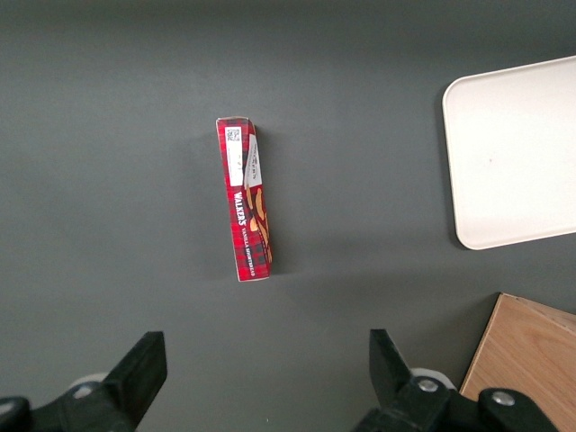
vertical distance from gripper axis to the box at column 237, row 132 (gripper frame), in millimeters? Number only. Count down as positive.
-115
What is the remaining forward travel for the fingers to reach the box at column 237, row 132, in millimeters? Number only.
294
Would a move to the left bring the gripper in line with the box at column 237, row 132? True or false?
True
